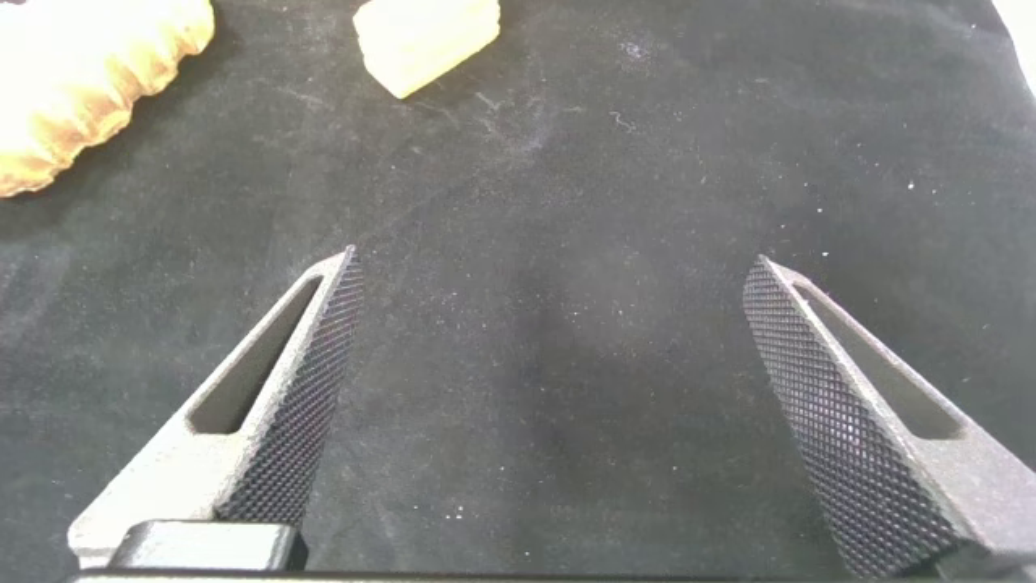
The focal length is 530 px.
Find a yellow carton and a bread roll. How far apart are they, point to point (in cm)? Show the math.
Yellow carton: pixel (424, 38), depth ≈ 22.4 cm
Bread roll: pixel (89, 81), depth ≈ 21.9 cm
Offset in the image plane ≈ 14.2 cm
Depth offset = 22.4 - 21.9 = 0.5 cm
Distance = √(offset in the image plane² + depth offset²) = √(14.2² + 0.5²) = 14.2 cm
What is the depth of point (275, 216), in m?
0.22
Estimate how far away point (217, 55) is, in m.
0.25
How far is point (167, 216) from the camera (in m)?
0.22
